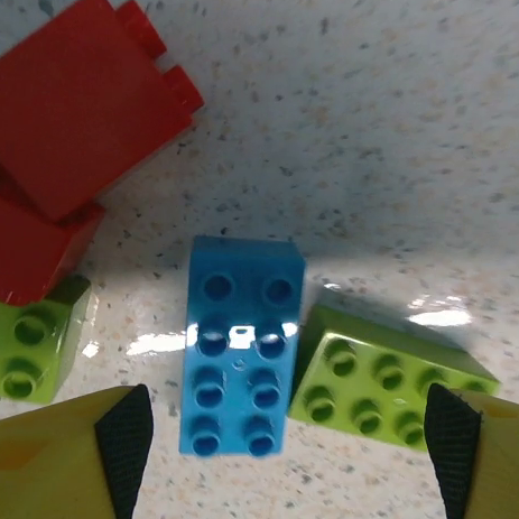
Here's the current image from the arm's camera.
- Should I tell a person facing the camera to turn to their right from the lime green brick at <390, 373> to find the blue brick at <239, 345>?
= yes
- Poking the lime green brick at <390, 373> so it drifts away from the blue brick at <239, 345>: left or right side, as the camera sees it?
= left
